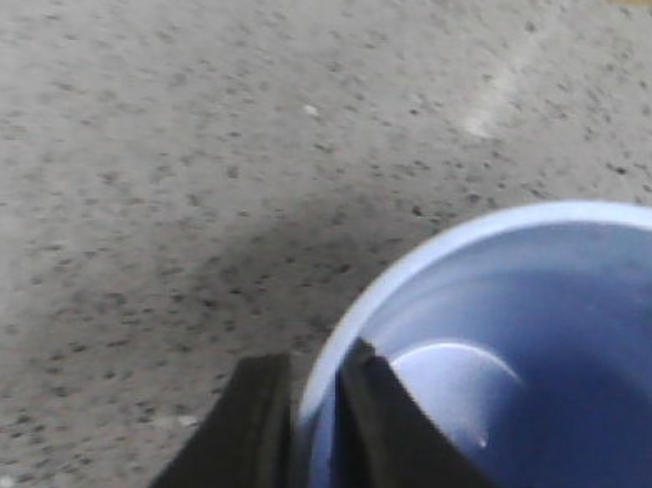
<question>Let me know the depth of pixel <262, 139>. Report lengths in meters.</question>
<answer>0.229 m</answer>
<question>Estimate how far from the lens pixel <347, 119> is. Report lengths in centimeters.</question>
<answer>23.3 cm</answer>
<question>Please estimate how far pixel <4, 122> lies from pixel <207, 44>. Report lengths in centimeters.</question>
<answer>6.0 cm</answer>
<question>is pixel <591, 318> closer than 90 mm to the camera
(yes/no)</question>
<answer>no</answer>
